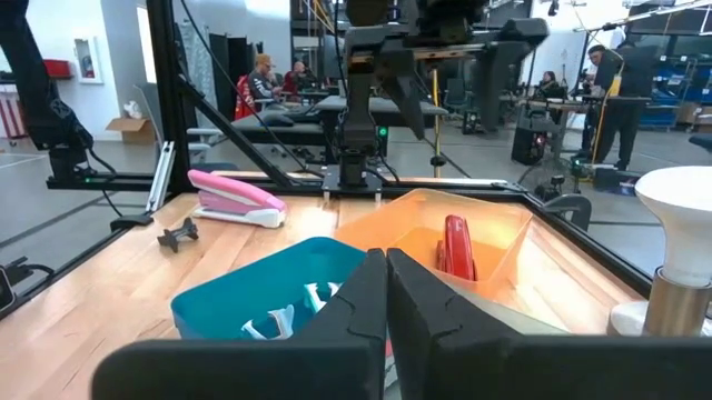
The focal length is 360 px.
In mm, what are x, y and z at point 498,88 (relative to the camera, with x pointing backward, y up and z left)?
(-319, 102, -130)

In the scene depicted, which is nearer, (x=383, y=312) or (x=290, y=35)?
(x=383, y=312)

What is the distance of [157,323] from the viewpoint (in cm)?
36.8

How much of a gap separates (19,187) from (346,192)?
376.1cm

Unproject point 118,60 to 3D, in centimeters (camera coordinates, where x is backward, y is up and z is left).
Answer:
(-378.3, 150.5, 248.1)

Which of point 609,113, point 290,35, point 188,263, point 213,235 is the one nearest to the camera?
point 188,263

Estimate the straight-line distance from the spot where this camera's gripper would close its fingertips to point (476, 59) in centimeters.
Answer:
28.8

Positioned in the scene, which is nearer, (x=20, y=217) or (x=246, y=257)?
(x=246, y=257)

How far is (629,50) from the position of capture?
330.2cm

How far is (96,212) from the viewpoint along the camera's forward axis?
8.808 feet

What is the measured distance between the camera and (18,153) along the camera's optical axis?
3938 millimetres

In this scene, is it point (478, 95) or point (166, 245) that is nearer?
point (478, 95)

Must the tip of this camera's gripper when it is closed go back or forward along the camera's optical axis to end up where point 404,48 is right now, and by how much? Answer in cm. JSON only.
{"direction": "forward", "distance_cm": 21.5}

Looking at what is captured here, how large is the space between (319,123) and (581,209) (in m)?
0.895

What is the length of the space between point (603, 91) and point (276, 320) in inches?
158.43

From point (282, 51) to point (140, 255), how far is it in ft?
13.246

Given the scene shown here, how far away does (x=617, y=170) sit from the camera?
348.6 cm

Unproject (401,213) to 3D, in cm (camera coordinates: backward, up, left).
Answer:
(-57.7, -1.8, -7.7)

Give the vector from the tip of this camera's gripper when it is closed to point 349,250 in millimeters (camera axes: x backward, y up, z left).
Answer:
(-291, -35, 14)

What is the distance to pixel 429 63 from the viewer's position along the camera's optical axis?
329 millimetres

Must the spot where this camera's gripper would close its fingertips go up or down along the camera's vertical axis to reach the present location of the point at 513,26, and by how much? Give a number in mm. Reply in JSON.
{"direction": "up", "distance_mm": 173}

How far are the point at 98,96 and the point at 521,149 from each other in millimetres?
4513

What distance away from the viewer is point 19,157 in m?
4.030

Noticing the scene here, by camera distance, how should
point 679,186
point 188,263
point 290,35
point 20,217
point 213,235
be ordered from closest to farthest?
1. point 679,186
2. point 188,263
3. point 213,235
4. point 20,217
5. point 290,35

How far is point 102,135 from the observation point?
387.2 centimetres

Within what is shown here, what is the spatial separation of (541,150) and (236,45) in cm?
338.7

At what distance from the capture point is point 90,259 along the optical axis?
19.24 inches
